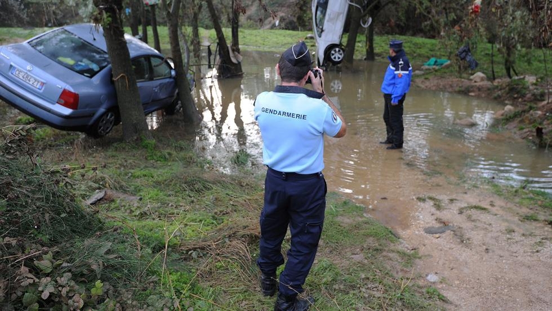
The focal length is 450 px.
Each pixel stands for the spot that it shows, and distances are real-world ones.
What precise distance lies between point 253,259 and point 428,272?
1695 mm

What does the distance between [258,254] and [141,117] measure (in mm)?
4143

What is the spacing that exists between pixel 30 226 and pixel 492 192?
5.70 metres

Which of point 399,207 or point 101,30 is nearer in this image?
point 399,207

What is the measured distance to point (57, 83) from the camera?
6.49 meters

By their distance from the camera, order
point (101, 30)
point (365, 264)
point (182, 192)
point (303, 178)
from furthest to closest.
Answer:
point (101, 30) → point (182, 192) → point (365, 264) → point (303, 178)

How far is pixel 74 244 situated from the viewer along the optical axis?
311 centimetres

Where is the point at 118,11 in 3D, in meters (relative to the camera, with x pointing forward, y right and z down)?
(6.73, -2.38, -2.17)

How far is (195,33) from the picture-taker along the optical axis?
13.4 m

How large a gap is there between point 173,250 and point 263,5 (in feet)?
14.8

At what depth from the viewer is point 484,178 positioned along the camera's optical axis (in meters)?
6.84

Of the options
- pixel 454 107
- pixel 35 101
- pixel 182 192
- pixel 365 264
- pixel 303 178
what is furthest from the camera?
pixel 454 107

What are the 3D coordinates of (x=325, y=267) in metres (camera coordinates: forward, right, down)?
(4.01, 0.44, 1.00)

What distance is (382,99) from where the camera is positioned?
12.6 meters

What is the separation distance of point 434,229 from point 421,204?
2.43ft

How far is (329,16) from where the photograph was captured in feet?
49.1

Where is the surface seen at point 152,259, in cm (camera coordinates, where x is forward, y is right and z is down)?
(351, -97, 81)

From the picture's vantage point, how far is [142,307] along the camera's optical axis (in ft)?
9.81

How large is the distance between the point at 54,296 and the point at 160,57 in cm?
668

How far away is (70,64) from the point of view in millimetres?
7074

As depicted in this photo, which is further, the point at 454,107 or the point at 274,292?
the point at 454,107

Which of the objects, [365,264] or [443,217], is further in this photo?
[443,217]

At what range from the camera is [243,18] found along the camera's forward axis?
106 ft
